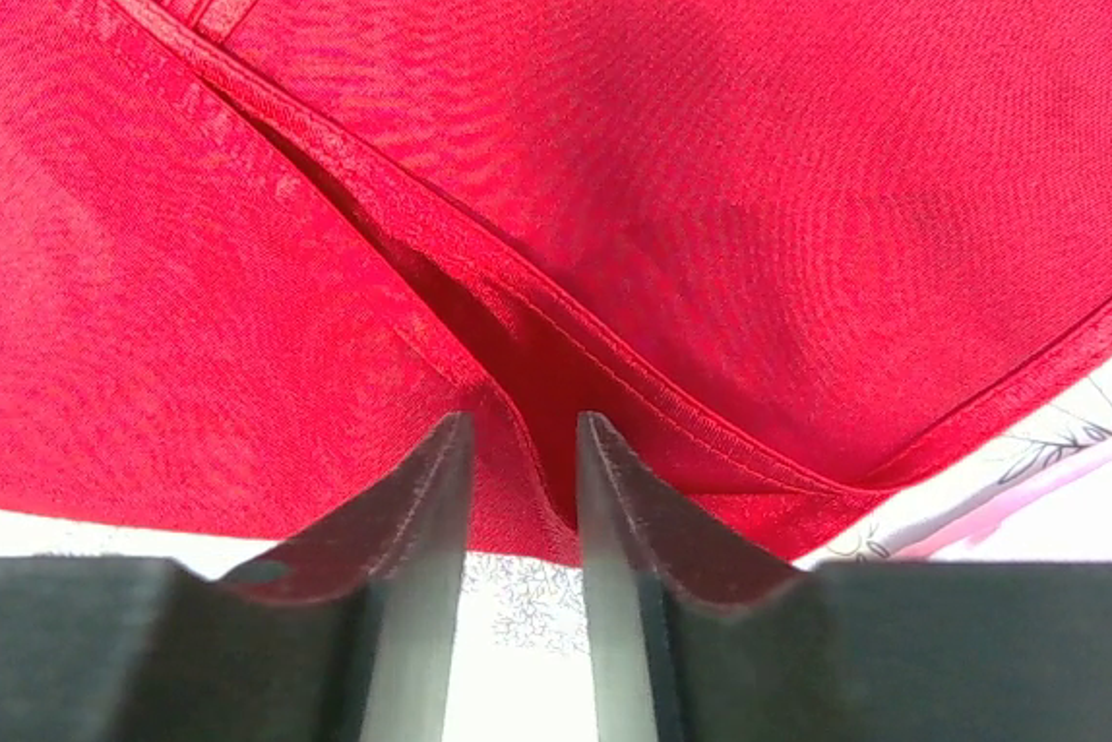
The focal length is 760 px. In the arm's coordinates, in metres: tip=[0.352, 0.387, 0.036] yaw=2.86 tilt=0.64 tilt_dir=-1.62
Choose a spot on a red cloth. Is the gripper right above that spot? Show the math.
Red cloth: at (684, 111)
Going straight down, the gripper lands at: (535, 405)
Offset right in the image ≈ 0.028 m
Offset up in the image ≈ 0.060 m
Image right, in the arm's axes = (cos(yaw), sin(yaw)) = (cos(2.86), sin(2.86)) = (-0.961, 0.278)
Image up, in the arm's axes = (-sin(yaw), cos(yaw)) = (-0.278, -0.961)
Move = offset right × image right + offset up × image up = 0.028 × (-0.961, 0.278) + 0.060 × (-0.278, -0.961) = (-0.044, -0.050) m
New position = tip + move = (0.352, 0.387) + (-0.044, -0.050) = (0.308, 0.337) m
Distance to move = √((-0.044)² + (-0.050)²) = 0.067 m
Lined up (within 0.02 m)? 0.067 ≥ 0.02, so no
